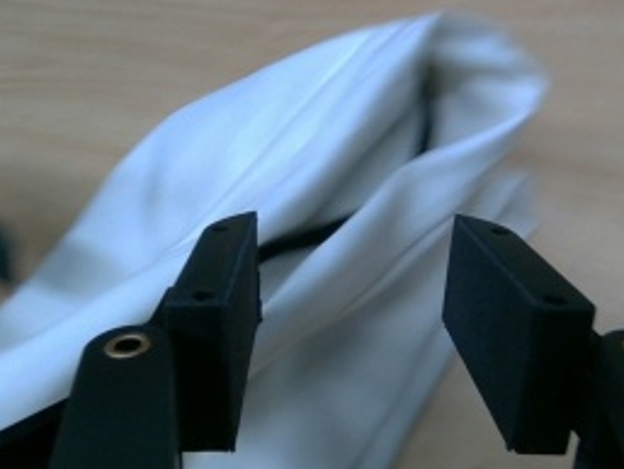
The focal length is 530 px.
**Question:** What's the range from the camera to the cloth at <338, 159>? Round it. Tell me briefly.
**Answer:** Close to 17 cm.

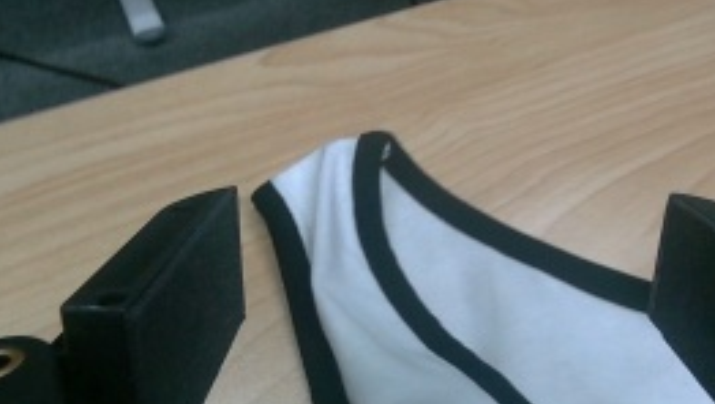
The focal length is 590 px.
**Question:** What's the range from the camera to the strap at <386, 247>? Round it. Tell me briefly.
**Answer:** Close to 18 cm.

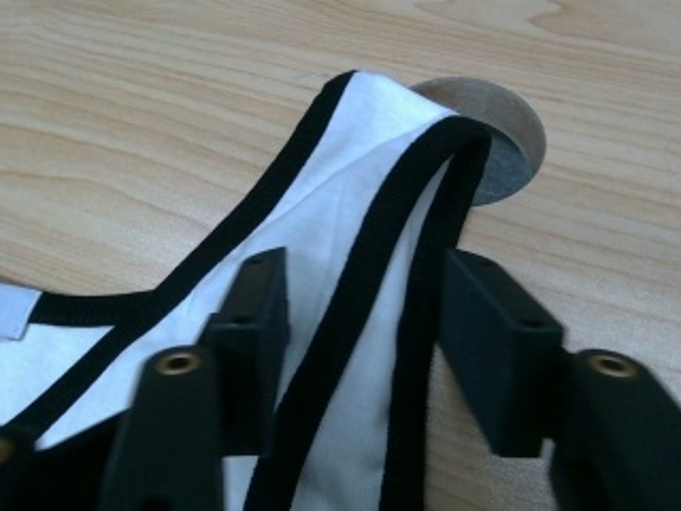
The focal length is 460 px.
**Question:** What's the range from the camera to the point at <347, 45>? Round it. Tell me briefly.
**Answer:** Close to 16 cm.

